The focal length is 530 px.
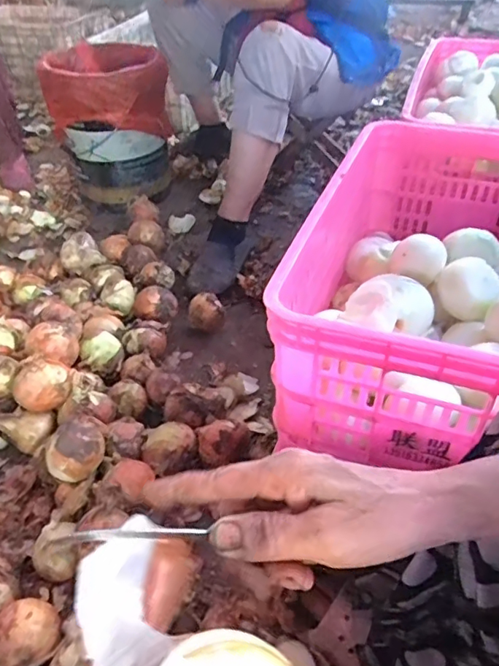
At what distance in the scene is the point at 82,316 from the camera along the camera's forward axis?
40.78 inches

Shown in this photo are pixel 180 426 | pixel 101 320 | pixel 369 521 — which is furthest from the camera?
pixel 101 320

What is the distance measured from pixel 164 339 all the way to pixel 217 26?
870 mm

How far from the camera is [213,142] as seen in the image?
175.7 centimetres

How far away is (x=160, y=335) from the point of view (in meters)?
1.008

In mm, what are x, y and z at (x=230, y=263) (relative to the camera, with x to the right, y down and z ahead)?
(-45, -161, 1240)

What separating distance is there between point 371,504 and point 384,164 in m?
0.722

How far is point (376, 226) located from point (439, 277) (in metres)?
0.277

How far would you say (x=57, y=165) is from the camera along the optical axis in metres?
1.722

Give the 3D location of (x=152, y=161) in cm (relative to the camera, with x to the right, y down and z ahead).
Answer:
(-26.7, -47.0, 144.8)

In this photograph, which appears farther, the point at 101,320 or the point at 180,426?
the point at 101,320

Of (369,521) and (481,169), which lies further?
(481,169)

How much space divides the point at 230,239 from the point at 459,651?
91.5 cm

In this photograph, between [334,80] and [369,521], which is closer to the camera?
[369,521]

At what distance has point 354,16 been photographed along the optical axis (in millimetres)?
1411

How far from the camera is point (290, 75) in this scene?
1104 millimetres

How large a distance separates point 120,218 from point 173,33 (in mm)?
526

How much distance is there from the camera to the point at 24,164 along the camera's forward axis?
1.575 meters

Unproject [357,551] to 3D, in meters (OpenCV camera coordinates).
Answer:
(0.052, 0.106, 0.256)

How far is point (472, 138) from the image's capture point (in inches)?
32.43

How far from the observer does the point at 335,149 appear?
165.2 cm

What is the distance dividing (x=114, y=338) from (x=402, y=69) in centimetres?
218.5

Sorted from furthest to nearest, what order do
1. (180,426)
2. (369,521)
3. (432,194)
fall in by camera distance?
(432,194)
(180,426)
(369,521)
